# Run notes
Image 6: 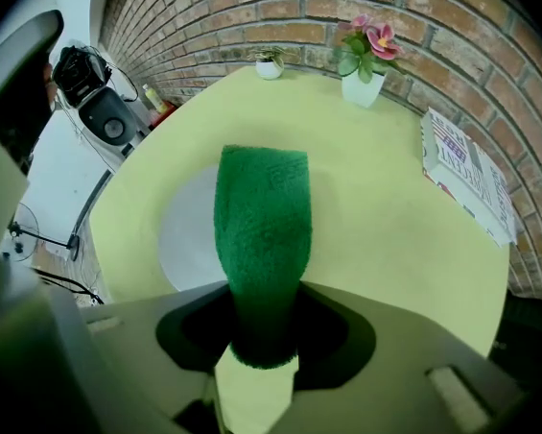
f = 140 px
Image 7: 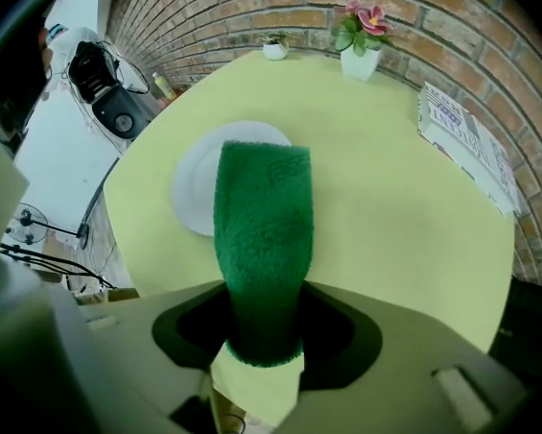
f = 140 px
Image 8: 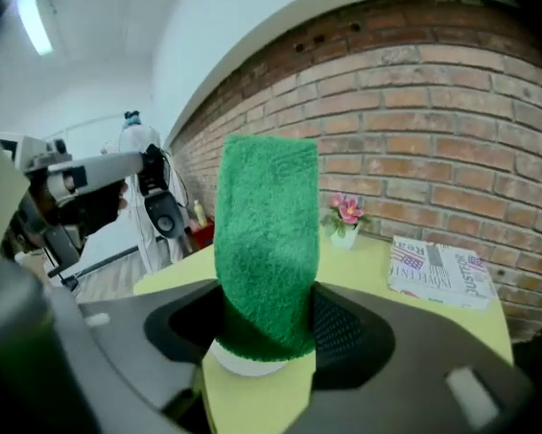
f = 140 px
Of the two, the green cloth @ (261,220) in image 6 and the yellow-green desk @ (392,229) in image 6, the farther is the yellow-green desk.
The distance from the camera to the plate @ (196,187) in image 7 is 6.4 in.
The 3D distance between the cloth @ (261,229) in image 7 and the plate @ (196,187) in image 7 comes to 5.3 in.
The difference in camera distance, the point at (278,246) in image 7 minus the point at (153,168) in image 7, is -5.1 in.
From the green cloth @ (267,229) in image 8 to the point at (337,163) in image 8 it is 16.5 in.
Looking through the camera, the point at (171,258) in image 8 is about 59.0 in away.
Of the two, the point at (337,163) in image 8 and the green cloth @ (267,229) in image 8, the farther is the point at (337,163) in image 8.
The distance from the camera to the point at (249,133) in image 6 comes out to 7.8 in.
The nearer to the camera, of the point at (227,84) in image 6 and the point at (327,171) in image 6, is the point at (327,171) in image 6.
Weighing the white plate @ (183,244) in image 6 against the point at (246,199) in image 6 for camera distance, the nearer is the point at (246,199) in image 6.
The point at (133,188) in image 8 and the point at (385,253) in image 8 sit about 68.6 in from each other.
